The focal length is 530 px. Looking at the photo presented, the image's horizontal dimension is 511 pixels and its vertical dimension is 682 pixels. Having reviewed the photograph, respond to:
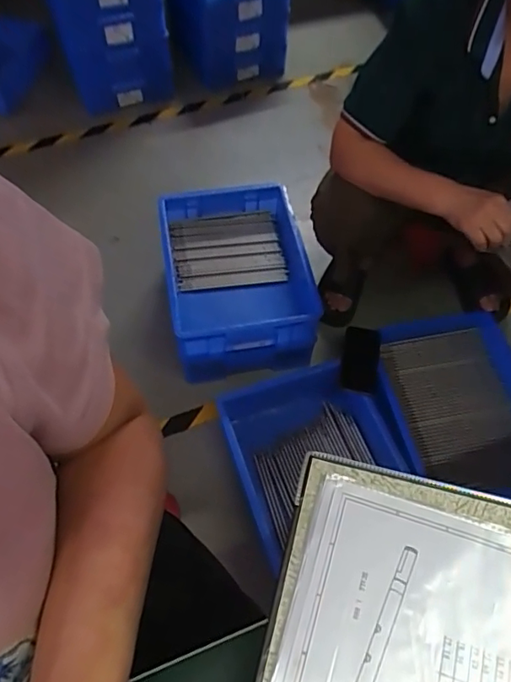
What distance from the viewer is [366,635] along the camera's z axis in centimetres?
22.7

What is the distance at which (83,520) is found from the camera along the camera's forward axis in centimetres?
27.5

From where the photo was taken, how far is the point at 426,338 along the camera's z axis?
46.35 inches

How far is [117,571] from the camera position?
0.252 metres

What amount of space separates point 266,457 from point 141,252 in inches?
24.69

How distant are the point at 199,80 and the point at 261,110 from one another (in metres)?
0.185

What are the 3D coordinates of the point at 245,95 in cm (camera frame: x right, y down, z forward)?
(-2.7, -67.4, 145.2)

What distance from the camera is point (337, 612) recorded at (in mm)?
233

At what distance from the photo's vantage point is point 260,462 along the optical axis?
110.2 cm

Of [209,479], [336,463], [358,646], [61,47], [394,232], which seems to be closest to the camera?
[358,646]

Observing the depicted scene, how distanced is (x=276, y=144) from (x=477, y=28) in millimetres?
729

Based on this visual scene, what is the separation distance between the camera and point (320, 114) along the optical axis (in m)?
1.489

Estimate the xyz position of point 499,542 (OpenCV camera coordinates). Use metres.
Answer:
(0.114, 0.094, 0.247)

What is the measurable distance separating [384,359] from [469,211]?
1.365 ft

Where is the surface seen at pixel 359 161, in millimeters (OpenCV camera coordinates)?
(170, -292, 861)

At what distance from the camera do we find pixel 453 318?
1.187 m

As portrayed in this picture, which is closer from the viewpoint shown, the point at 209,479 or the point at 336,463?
the point at 336,463

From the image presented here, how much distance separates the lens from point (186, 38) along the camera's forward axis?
135.5 centimetres

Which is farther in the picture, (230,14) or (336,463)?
(230,14)

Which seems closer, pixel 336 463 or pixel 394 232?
pixel 336 463

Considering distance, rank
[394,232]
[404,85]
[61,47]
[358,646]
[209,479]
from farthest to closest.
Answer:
[61,47], [394,232], [209,479], [404,85], [358,646]

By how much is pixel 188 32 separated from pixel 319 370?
3.048 ft

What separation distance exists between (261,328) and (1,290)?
2.683ft
